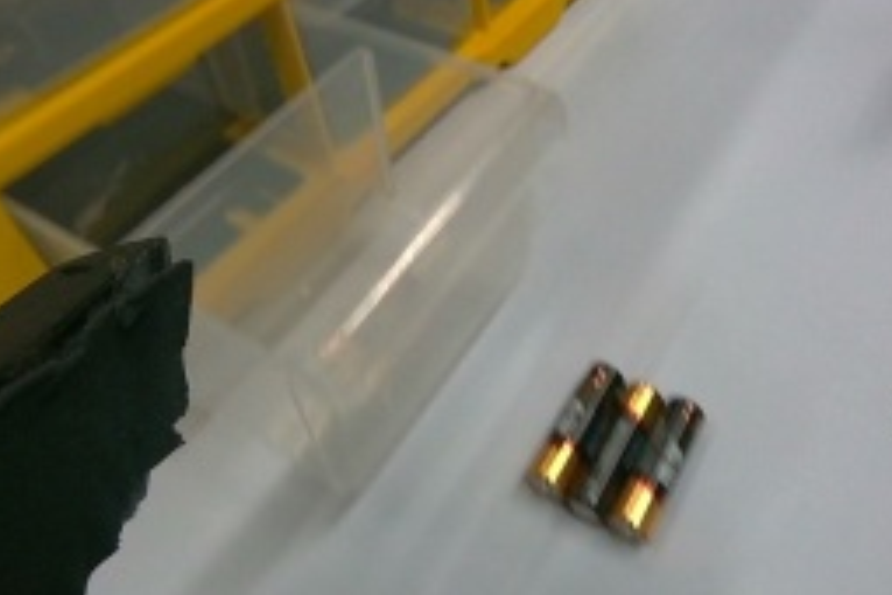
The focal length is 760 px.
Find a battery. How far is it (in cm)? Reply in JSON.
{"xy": [638, 509], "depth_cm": 23.1}
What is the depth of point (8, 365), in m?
0.063
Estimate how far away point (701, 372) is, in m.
0.277
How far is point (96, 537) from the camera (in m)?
0.072
